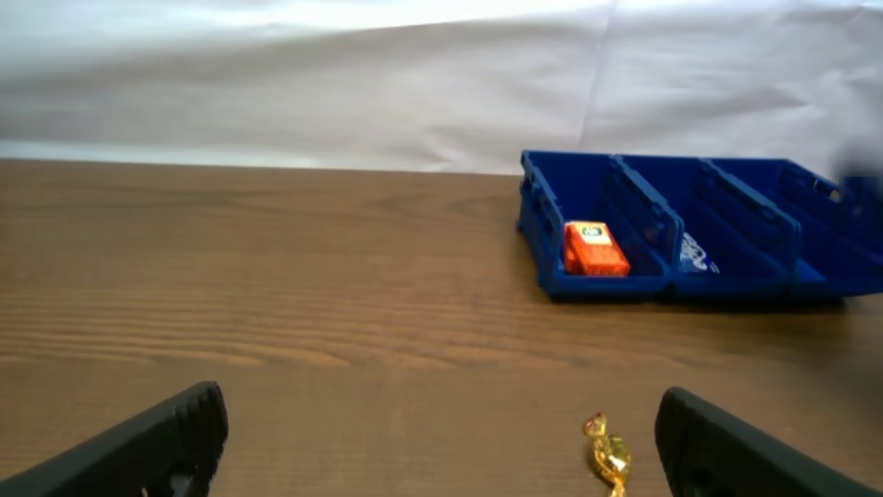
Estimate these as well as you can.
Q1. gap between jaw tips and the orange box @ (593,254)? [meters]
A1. about 0.310 meters

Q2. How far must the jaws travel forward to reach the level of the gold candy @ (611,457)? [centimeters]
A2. about 11.0 centimeters

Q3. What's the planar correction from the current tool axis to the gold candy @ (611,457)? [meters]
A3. right 0.096 meters and down 0.145 meters

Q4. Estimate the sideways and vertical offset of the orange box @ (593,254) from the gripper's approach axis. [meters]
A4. right 0.118 meters and down 0.097 meters

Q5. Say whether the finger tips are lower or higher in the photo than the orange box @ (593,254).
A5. lower

